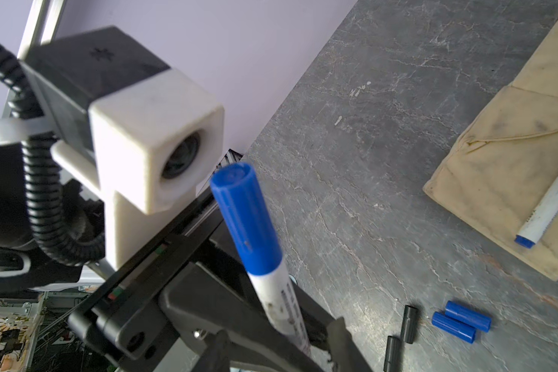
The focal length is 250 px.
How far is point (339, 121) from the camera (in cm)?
42.6
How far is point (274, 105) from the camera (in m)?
0.605
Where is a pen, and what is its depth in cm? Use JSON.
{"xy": [276, 294], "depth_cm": 9.7}
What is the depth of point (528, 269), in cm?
22.4
